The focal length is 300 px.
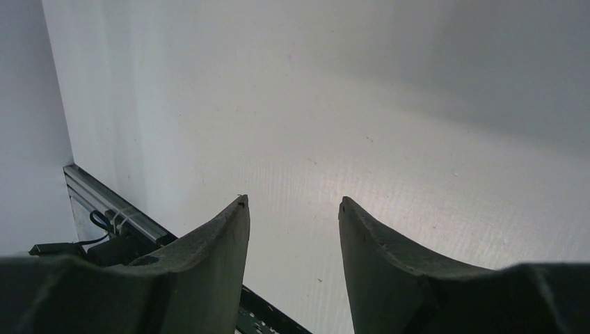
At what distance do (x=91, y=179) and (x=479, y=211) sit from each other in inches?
26.10

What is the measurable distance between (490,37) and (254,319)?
1.161ft

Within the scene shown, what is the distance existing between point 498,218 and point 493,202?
0.41 inches

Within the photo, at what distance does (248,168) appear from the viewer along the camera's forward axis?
0.29 meters

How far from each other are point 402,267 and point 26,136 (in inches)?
30.05

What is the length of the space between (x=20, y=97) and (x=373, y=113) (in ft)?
2.23

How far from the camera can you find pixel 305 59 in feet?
0.74

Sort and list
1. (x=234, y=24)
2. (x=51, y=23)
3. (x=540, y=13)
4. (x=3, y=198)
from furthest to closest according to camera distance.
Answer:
(x=3, y=198) > (x=51, y=23) > (x=234, y=24) > (x=540, y=13)

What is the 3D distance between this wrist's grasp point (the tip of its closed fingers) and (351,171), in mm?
88

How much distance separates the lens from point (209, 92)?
0.984 ft

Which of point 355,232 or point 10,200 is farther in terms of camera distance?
point 10,200

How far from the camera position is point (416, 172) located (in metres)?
0.20

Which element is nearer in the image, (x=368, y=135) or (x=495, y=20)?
(x=495, y=20)

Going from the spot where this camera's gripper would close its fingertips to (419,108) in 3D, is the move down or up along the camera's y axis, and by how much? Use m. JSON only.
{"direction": "up", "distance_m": 0.053}

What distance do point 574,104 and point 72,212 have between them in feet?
2.86

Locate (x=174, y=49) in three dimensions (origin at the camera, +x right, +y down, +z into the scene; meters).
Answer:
(-0.131, -0.125, 0.316)

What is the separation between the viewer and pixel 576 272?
1.27 inches

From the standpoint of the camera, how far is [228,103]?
0.29 metres

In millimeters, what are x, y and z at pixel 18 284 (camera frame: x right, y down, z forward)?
(-29, 12, 31)

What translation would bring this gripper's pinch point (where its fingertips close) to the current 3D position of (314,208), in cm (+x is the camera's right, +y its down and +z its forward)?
(1.6, 1.8, 10.8)

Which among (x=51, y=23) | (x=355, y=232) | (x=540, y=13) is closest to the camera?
(x=355, y=232)

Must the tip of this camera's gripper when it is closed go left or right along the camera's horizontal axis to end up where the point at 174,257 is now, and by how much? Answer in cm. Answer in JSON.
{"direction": "left", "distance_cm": 3.0}

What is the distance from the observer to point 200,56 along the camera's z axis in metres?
0.29

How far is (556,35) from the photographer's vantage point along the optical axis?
140mm

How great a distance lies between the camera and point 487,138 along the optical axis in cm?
16.8

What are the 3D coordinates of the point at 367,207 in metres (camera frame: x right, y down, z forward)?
(0.052, 0.030, 0.226)
